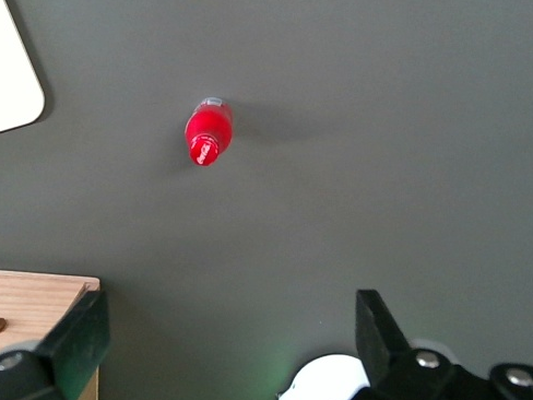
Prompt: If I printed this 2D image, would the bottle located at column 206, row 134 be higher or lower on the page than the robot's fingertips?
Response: higher

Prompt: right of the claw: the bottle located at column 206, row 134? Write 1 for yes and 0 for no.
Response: 0

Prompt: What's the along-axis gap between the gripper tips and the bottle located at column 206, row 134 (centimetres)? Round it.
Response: 28

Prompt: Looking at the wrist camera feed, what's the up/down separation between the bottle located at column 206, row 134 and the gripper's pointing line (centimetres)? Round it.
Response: up by 4

